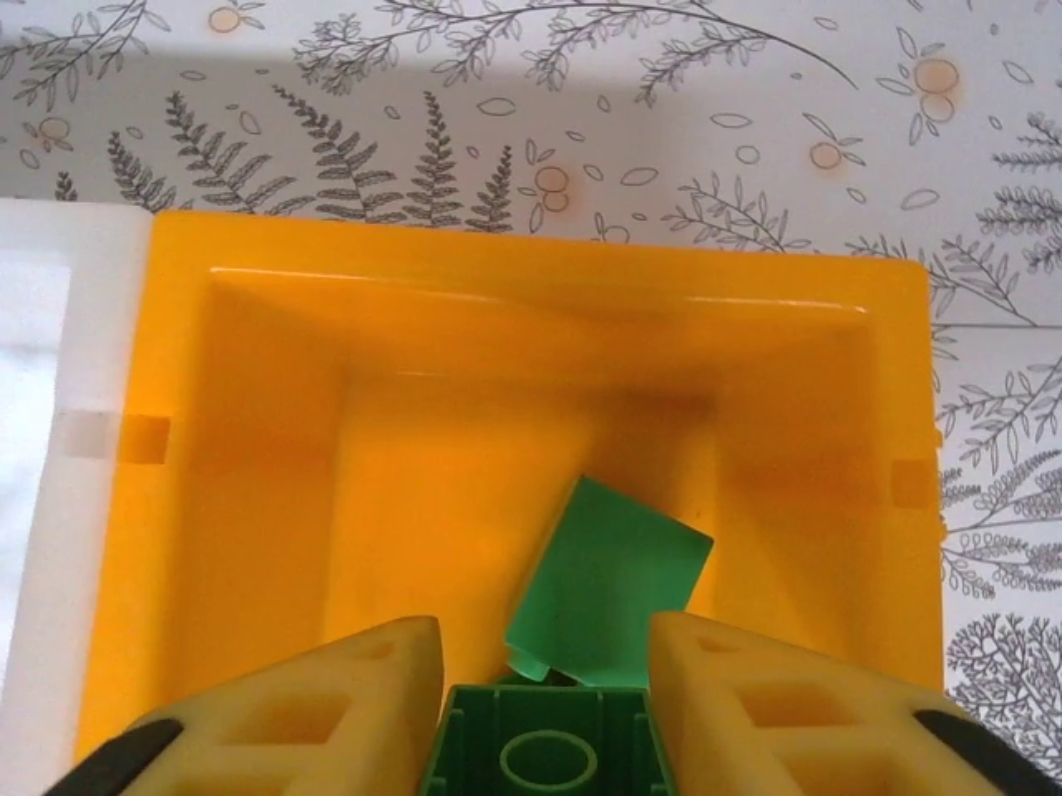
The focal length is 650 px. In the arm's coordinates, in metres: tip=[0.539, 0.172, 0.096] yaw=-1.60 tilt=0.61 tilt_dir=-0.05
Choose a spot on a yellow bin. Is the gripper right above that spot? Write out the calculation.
Yellow bin: at (266, 415)
Spot straight below the gripper: (538, 606)
Error right in the picture ≈ -0.050 m
Error up in the picture ≈ 0.038 m
Picture right, in the arm's axes = (cos(yaw), sin(yaw)) = (cos(-1.60), sin(-1.60)) = (-0.029, -1.000)
Picture up, in the arm's axes = (-sin(yaw), cos(yaw)) = (1.000, -0.029)
Move = error right × picture right + error up × picture up = -0.050 × (-0.029, -1.000) + 0.038 × (1.000, -0.029) = (0.039, 0.049) m
Target = tip + move = (0.539, 0.172) + (0.039, 0.049) = (0.578, 0.221) m
Distance to move = √(0.039² + 0.049²) = 0.063 m
Lined up (within 0.02 m)? 0.063 ≥ 0.02, so no
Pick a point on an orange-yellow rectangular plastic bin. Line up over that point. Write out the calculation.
Orange-yellow rectangular plastic bin: at (249, 498)
Spot straight below the gripper: (538, 606)
Error right in the picture ≈ -0.051 m
Error up in the picture ≈ 0.023 m
Picture right, in the arm's axes = (cos(yaw), sin(yaw)) = (cos(-1.60), sin(-1.60)) = (-0.029, -1.000)
Picture up, in the arm's axes = (-sin(yaw), cos(yaw)) = (1.000, -0.029)
Move = error right × picture right + error up × picture up = -0.051 × (-0.029, -1.000) + 0.023 × (1.000, -0.029) = (0.024, 0.050) m
Target = tip + move = (0.539, 0.172) + (0.024, 0.050) = (0.563, 0.222) m
Distance to move = √(0.024² + 0.050²) = 0.055 m
Lined up already (within 0.02 m)? 0.055 ≥ 0.02, so no
